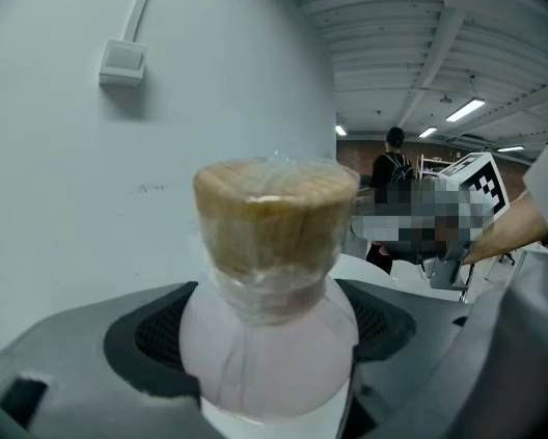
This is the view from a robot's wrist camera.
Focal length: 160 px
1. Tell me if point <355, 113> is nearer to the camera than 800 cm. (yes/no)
yes
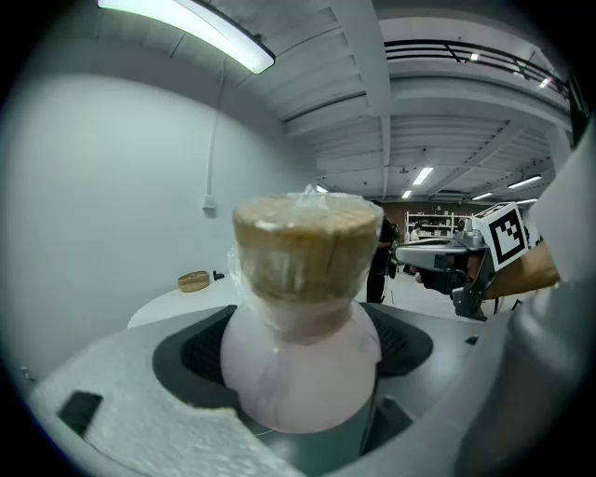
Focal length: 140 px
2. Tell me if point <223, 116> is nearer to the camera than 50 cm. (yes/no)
no
